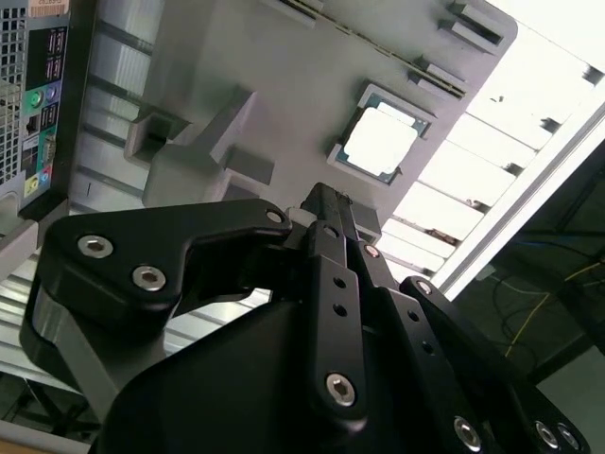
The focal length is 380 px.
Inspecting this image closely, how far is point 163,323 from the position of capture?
0.232ft

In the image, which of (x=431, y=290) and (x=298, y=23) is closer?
(x=431, y=290)

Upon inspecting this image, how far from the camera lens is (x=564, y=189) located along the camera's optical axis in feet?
3.750

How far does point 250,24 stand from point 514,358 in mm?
1850

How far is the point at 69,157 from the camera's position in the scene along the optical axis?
29.0 centimetres

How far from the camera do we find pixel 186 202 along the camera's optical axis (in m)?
0.160

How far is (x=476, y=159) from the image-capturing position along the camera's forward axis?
29.6 centimetres

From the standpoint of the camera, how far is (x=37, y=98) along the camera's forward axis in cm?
24.2

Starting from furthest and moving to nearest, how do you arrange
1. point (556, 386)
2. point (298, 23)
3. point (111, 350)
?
point (556, 386) > point (298, 23) > point (111, 350)

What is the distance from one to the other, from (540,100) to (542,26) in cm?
5.1

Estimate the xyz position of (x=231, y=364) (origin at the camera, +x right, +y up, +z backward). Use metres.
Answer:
(-0.013, -0.025, -0.067)

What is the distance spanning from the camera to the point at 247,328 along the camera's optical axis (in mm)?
76

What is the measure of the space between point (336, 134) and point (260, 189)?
7.7cm

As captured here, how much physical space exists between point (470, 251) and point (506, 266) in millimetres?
1133

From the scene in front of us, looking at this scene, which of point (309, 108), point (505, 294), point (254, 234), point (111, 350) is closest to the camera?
point (111, 350)

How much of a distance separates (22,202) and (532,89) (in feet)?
1.256

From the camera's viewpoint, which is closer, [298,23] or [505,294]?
[298,23]

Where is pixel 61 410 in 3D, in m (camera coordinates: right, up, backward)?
(-1.169, -0.908, -1.808)

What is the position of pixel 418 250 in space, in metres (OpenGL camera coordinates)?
(0.108, -0.023, -0.345)

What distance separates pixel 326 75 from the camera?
262mm

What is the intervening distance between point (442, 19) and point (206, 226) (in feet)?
0.754

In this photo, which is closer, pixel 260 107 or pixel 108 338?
pixel 108 338

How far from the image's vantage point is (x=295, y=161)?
11.65 inches
